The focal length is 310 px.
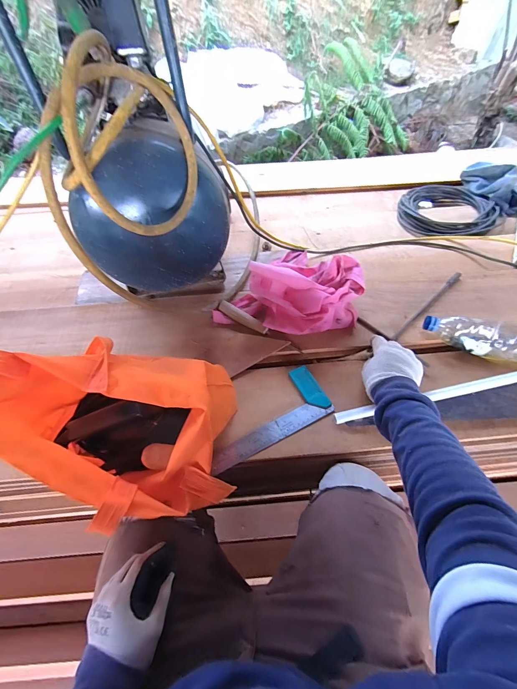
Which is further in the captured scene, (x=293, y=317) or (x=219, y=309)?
(x=219, y=309)

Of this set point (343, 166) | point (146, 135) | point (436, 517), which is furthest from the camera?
point (343, 166)

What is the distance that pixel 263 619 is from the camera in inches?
15.73

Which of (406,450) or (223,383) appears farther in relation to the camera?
(223,383)

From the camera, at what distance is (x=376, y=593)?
0.402m

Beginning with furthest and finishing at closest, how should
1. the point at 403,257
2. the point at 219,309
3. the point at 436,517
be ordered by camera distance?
the point at 403,257, the point at 219,309, the point at 436,517

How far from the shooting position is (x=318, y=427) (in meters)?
0.579

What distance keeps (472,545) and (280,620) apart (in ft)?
0.863

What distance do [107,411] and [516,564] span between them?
1.646ft

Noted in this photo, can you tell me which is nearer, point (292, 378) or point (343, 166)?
point (292, 378)

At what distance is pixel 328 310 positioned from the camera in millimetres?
601

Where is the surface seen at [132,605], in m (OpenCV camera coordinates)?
(-0.145, 0.300, 0.353)

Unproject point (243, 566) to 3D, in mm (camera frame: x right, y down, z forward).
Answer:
(-33, 478, 662)

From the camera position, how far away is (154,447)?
430 mm

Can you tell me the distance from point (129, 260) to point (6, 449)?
0.386 meters

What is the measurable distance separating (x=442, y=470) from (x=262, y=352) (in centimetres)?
39.1

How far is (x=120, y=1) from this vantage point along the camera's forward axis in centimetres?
42.8

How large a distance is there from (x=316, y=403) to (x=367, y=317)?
250mm

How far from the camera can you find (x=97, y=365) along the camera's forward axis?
42.2cm

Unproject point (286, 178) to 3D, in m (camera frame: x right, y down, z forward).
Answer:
(0.110, -0.648, 1.202)

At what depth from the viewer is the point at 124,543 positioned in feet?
1.509

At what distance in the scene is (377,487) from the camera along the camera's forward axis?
501mm

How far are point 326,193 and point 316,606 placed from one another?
120.4 cm
